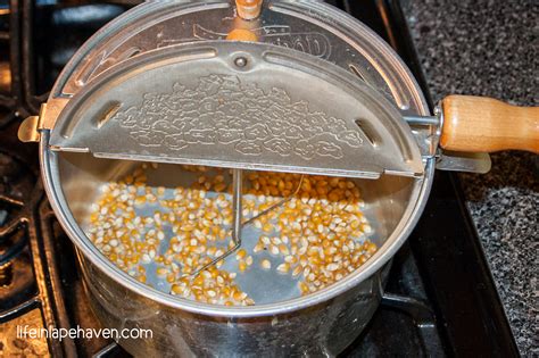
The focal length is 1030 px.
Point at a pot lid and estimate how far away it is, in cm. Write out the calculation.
Pixel: (238, 113)
Endpoints: (71, 99), (408, 130)
Size in the image = sqrt((408 - 71)**2 + (130 - 99)**2) = 338 px
Real size ~ 20.6 cm
Distance = focal length * real size / size in the image = 1030 * 20.6 / 338 = 62.8 cm
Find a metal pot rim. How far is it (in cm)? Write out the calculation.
Pixel: (214, 308)
Endpoints: (67, 233), (388, 260)
Size in the image = sqrt((388 - 67)**2 + (260 - 233)**2) = 322 px
Real size ~ 18.8 cm
Distance = focal length * real size / size in the image = 1030 * 18.8 / 322 = 60.1 cm
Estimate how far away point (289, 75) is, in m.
0.61
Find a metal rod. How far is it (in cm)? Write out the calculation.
Pixel: (237, 205)
Endpoints: (237, 169), (237, 243)
Size in the image = 243 - 169 = 74 px
Real size ~ 5.2 cm
Distance = focal length * real size / size in the image = 1030 * 5.2 / 74 = 72.4 cm
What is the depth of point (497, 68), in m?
0.80
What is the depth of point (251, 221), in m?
0.77
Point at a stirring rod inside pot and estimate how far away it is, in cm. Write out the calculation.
Pixel: (239, 217)
Endpoints: (193, 276), (301, 175)
Size in the image = sqrt((301 - 193)**2 + (276 - 175)**2) = 148 px
Real size ~ 10.4 cm
Distance = focal length * real size / size in the image = 1030 * 10.4 / 148 = 72.4 cm
